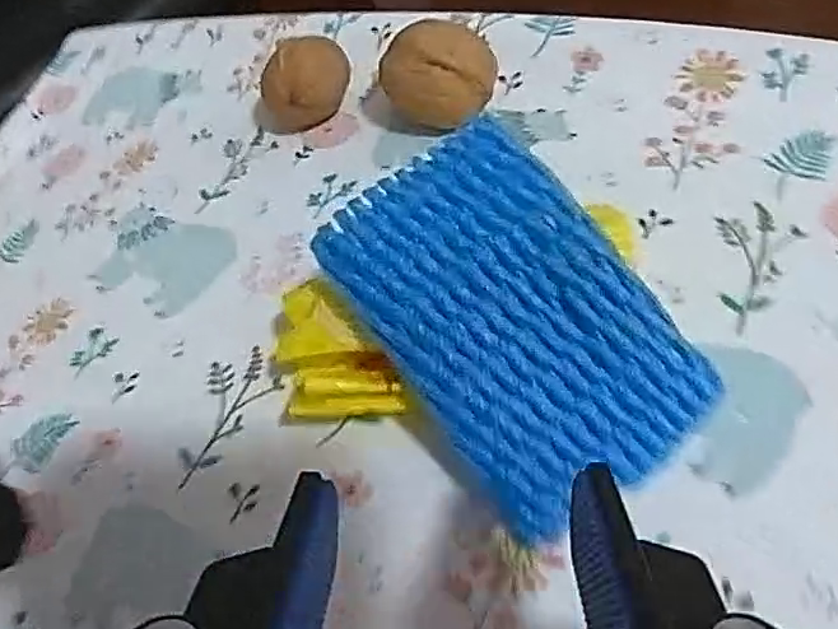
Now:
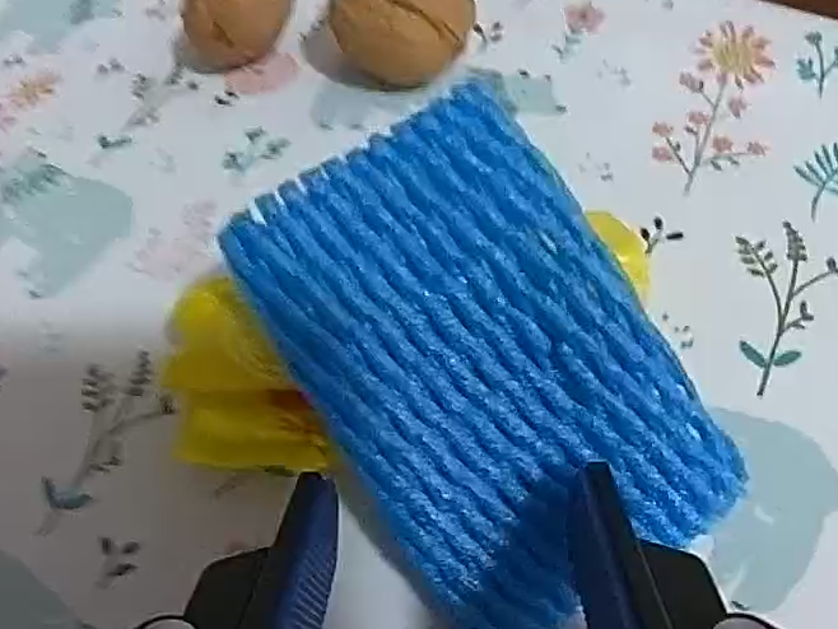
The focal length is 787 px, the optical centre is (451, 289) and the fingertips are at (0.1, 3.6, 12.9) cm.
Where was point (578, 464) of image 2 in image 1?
[587, 378]
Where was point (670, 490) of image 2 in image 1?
[662, 397]
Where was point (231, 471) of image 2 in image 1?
[331, 422]
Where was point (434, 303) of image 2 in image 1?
[468, 268]
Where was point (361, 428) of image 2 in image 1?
[421, 368]
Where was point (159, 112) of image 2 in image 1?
[249, 167]
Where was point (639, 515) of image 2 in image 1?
[638, 416]
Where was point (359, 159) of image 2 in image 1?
[405, 175]
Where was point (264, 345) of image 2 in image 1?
[352, 320]
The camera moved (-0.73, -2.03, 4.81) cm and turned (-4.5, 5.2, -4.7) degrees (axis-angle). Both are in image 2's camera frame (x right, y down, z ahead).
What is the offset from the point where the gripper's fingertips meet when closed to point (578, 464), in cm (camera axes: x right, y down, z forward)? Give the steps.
Match in image 1: (587, 378)
Lens distortion: small
With the camera's turn undone = (587, 378) rotated by (4.5, -5.2, 4.7) degrees = (509, 323)
Parallax in y = 323 - 464 = -141 px
Pixels from centre = 323 - 289 = 34 px
Depth = (focal length × move down - pixels from centre × move ahead) / parallax = (787 × (-2.03) - 34 × 4.81) / (-141) = (-1597.61 - 163.54) / (-141) = -1761.15 / (-141) = 12.5 cm
Right of the camera = (x - centre x) × depth / focal length = (578 - 451) × 12.5 / 787 = 2.0 cm
Down from the camera = (y - centre y) × depth / focal length = (464 - 289) × 12.5 / 787 = 2.8 cm
From the fingertips = (right, down, depth) - fingertips = (2.0, 2.8, 12.5) - (0.1, 3.6, 12.9) = (1.9, -0.8, -0.4) cm
Between the fingers? yes
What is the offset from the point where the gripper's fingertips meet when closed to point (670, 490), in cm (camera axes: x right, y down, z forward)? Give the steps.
Match in image 1: (662, 397)
Lens distortion: small
With the camera's turn undone = (662, 397) rotated by (4.5, -5.2, 4.7) degrees = (579, 347)
Parallax in y = 347 - 490 = -143 px
Pixels from centre = 347 - 289 = 58 px
Depth = (focal length × move down - pixels from centre × move ahead) / parallax = (787 × (-2.03) - 58 × 4.81) / (-143) = (-1597.61 - 278.98) / (-143) = -1876.59 / (-143) = 13.1 cm
Right of the camera ≈ 3.8 cm
Down from the camera ≈ 3.5 cm
From the fingertips = (right, down, depth) - fingertips = (3.8, 3.5, 13.1) - (0.1, 3.6, 12.9) = (3.7, -0.1, 0.2) cm
Between the fingers? maybe
